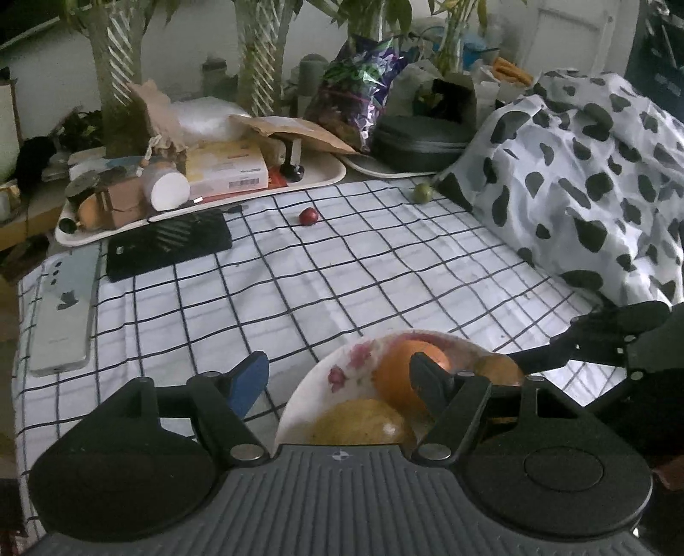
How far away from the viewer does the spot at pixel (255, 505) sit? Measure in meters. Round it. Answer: Maybe 0.04 m.
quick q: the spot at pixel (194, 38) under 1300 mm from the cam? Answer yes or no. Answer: Yes
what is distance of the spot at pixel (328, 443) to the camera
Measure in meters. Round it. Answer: I'd say 0.16 m.
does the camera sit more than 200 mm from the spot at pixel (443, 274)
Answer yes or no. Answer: Yes
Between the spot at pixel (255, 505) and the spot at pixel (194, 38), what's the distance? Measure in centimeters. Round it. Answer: My estimate is 103 cm.
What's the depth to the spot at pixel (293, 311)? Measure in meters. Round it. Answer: 0.28 m from the camera.
